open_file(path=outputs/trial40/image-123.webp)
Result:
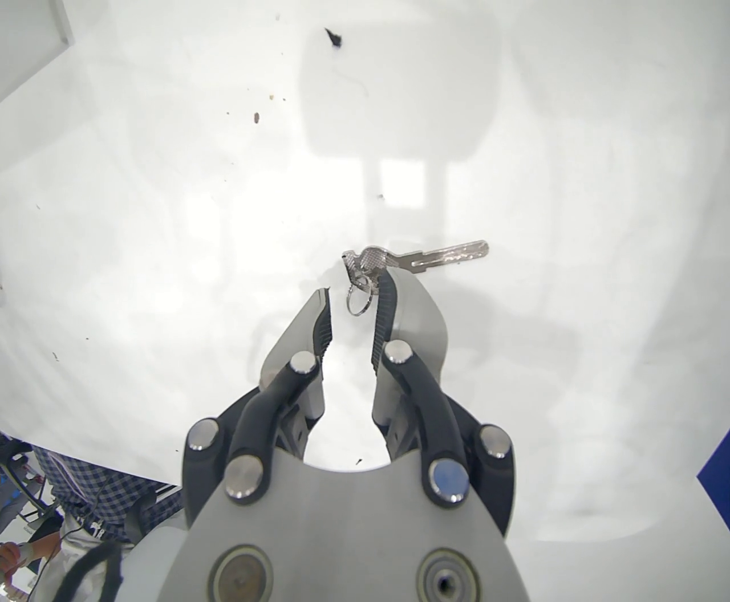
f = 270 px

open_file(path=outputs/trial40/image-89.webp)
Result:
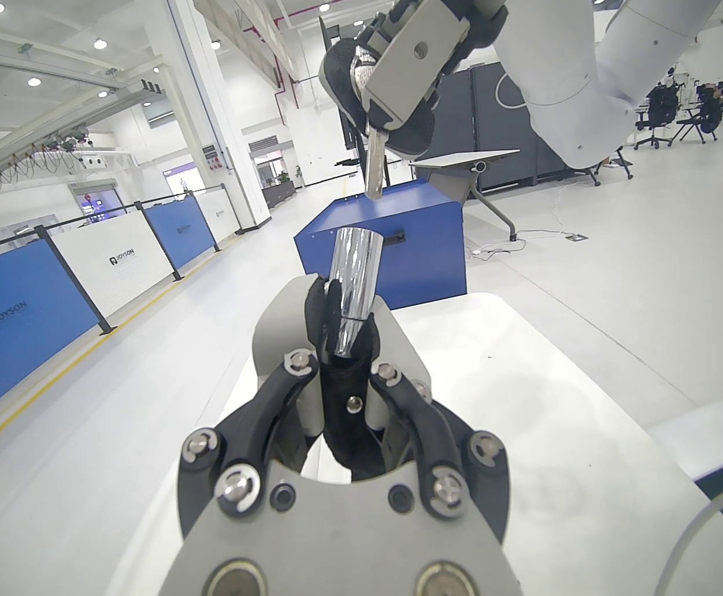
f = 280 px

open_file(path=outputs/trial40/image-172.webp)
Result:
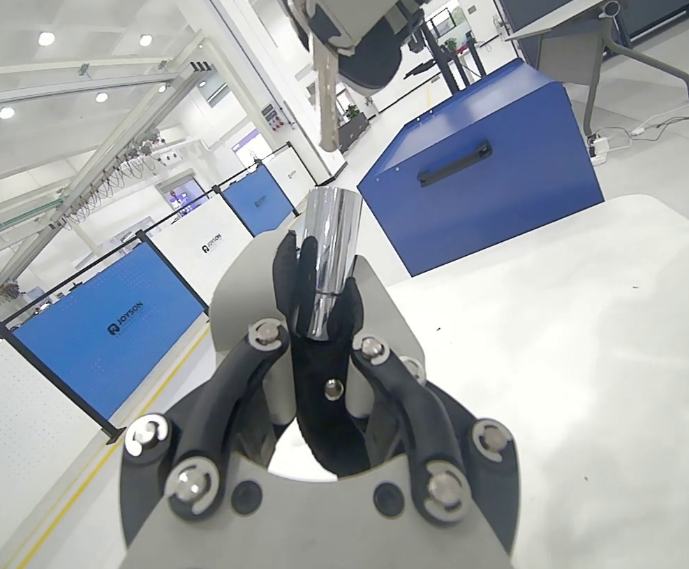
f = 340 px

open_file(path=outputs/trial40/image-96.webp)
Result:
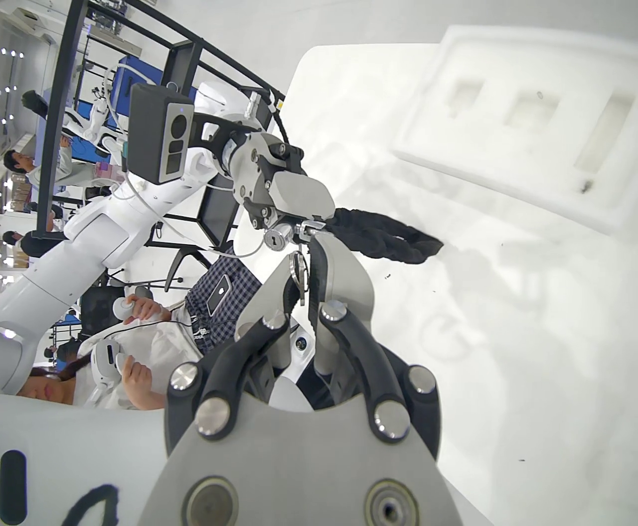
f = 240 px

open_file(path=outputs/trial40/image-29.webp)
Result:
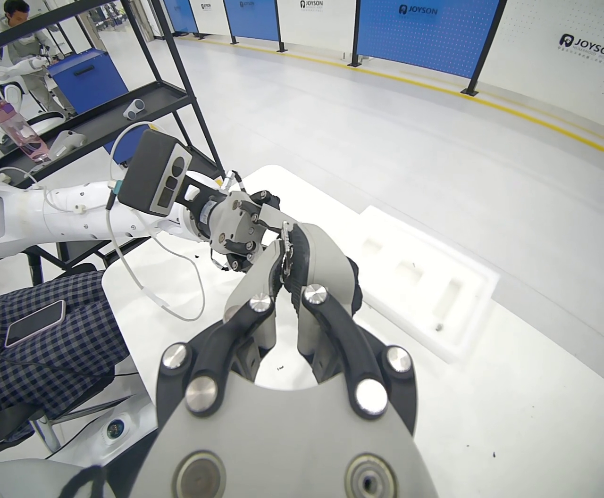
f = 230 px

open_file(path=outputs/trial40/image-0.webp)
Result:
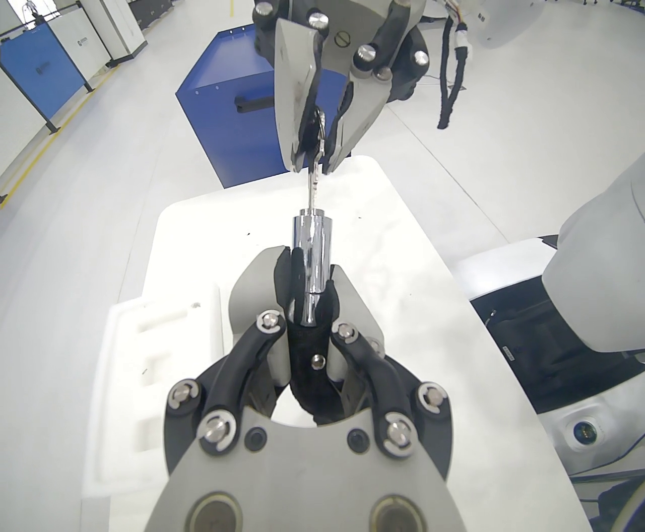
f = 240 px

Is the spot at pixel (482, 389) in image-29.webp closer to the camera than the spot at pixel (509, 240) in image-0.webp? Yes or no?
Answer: yes
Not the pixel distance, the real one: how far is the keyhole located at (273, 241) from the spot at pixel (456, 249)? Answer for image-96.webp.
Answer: 0.300 m
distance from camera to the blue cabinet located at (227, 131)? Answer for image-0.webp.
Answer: 0.613 m
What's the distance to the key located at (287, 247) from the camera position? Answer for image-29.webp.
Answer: 0.121 m
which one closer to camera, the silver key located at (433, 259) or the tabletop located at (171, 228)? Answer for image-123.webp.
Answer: the silver key
